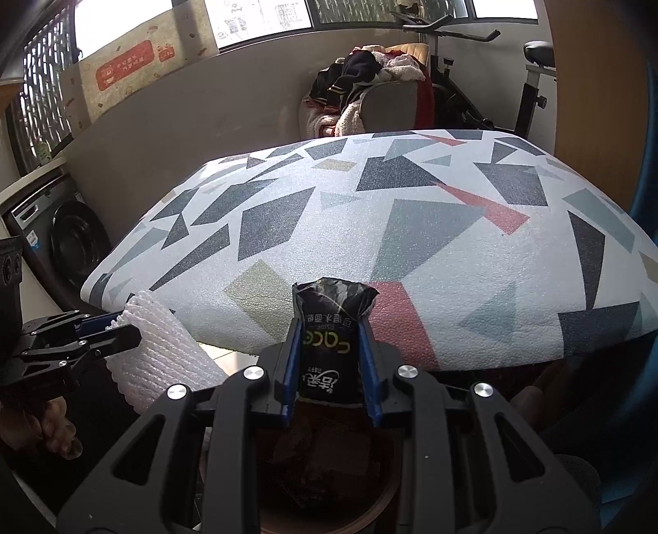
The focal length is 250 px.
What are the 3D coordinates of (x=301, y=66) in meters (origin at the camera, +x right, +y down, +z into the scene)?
(-0.149, -1.061, 1.057)

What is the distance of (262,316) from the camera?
7.66 inches

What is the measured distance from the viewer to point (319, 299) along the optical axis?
0.121 metres

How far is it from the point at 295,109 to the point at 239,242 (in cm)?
122.5

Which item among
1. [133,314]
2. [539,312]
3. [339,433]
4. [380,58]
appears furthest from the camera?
[380,58]

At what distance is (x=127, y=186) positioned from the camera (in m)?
1.047

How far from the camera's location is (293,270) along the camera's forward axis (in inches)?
8.97

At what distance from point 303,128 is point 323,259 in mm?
1182

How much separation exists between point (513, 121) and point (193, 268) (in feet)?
4.780

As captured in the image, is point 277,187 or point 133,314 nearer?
point 133,314

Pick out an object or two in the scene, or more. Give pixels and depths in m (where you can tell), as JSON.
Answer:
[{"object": "black tissue pack", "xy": [331, 349], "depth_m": 0.110}, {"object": "brown bin", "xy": [382, 507]}]

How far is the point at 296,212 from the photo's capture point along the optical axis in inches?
12.34

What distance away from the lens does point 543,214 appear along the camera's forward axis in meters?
0.206

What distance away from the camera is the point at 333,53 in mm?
1058

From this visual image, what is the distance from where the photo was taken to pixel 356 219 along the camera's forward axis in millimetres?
269

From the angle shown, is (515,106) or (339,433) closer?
(339,433)

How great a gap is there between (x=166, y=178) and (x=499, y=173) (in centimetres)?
147.1

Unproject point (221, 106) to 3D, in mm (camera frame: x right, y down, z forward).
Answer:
(-557, -813, 1038)
